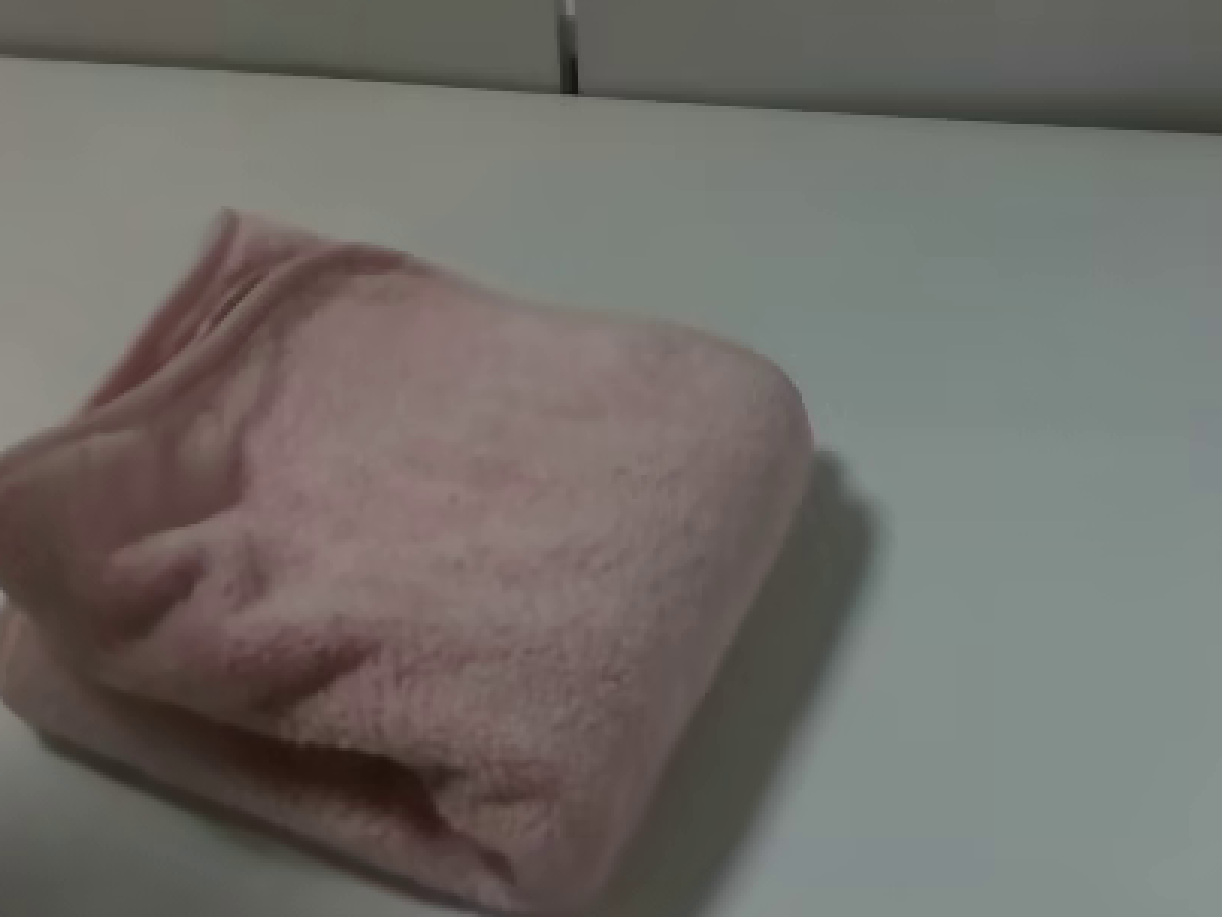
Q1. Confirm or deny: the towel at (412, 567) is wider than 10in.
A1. no

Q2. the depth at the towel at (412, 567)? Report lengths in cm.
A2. 43.4cm

